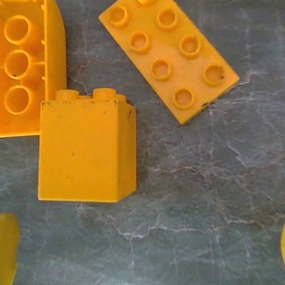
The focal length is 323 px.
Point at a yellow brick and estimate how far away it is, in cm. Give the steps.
Position in the image: (84, 153)
Edges: (87, 96), (87, 201)
Apparent span = 201 - 96 = 105 px
Actual span ≈ 4.0 cm
Distance = focal length × actual span / apparent span = 323 × 4.0 / 105 = 12.3 cm
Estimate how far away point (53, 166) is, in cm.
12.3
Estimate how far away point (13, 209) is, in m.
0.157
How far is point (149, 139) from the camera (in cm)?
14.9
